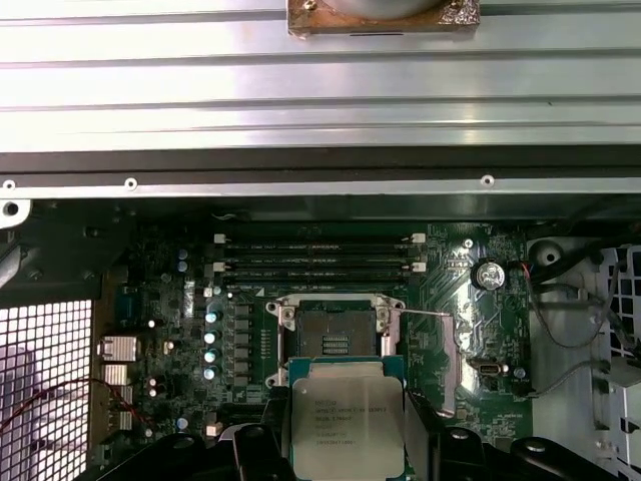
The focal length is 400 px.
### Along the viewing direction, how far away is the spot at 574,330?
302 millimeters

### What distance separates the socket located at 336,336 from the chip located at 348,422?
141 millimeters

### How far is the socket located at 336,336 from me, looking through this camera?
292 millimeters

### Please report the distance between the lens and the chip located at 348,422.
150 millimeters

### Which object, the spot at 260,56 or the spot at 257,186, has more distance to the camera?
The spot at 260,56

### What's the camera depth reading for the spot at 83,81?
341 millimeters

### From this vantage point, how far off is the spot at 200,301?
299 millimeters

### depth of the spot at 576,371
300 millimeters

